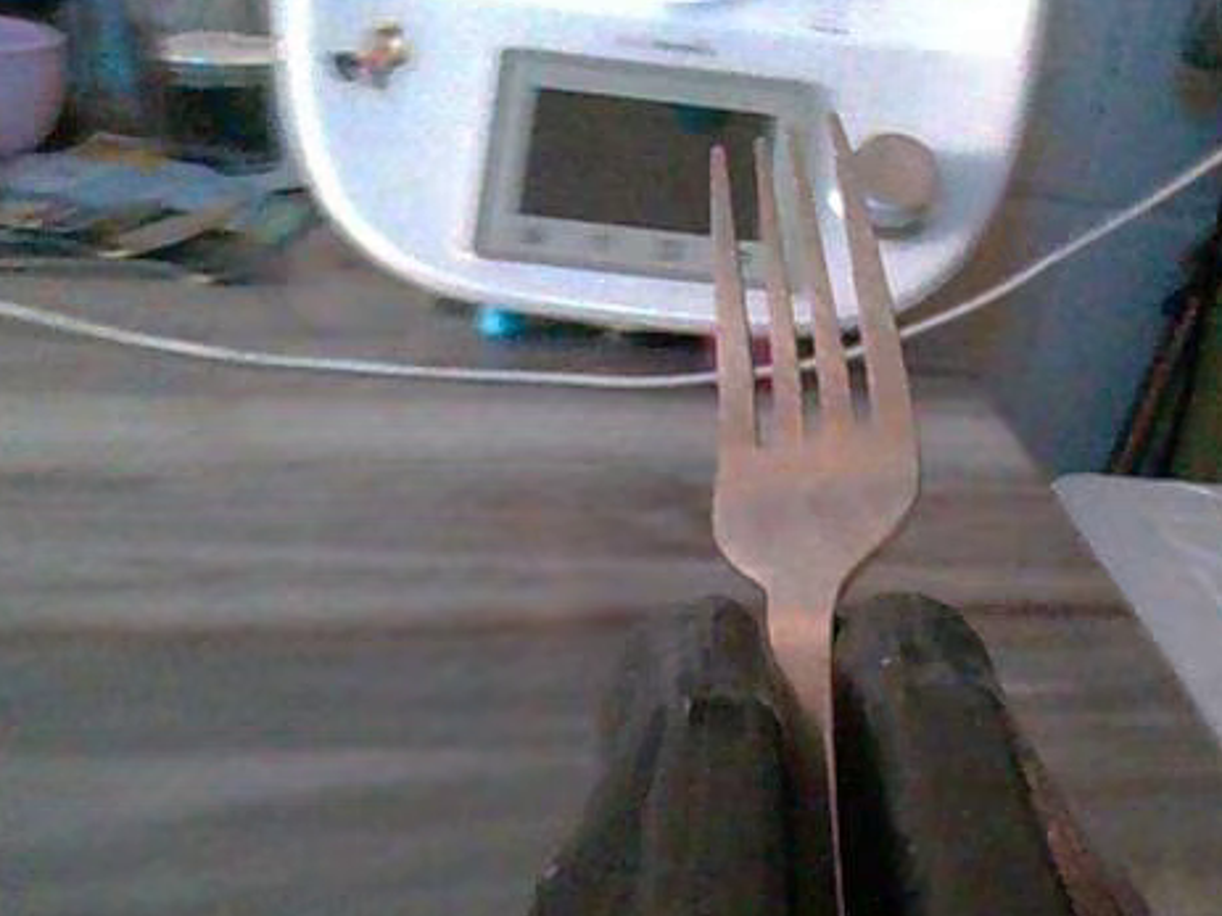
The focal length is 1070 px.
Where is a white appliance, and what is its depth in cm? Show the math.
Location: (508, 125)
Edges: (294, 147), (1014, 147)
Size in the image = 1014 − 294 = 720 px
True size ≈ 26.9 cm
Depth = focal length × true size / size in the image = 1070 × 26.9 / 720 = 40.0 cm
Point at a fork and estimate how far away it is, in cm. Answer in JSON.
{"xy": [819, 473], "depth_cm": 11.7}
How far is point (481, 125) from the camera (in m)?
0.395
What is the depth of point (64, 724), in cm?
20.6
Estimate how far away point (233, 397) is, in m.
0.351
